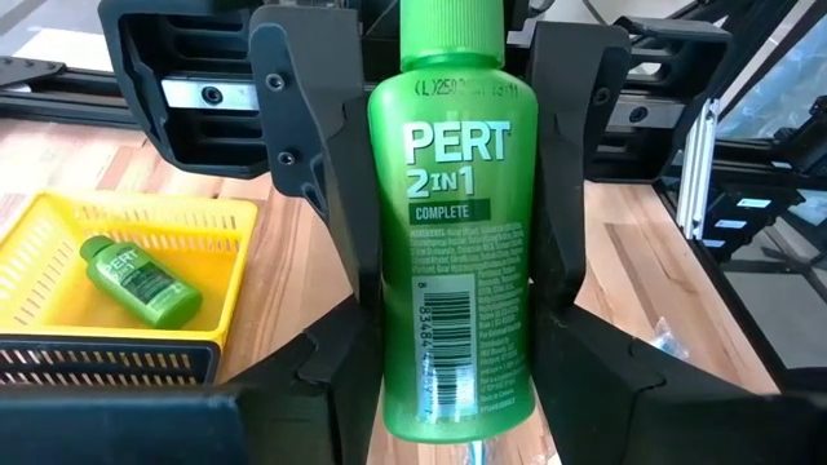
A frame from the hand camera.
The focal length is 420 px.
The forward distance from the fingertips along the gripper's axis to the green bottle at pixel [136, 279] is 6.6 in.
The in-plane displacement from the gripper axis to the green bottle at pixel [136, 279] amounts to 8.2 in left and 2.9 in down.
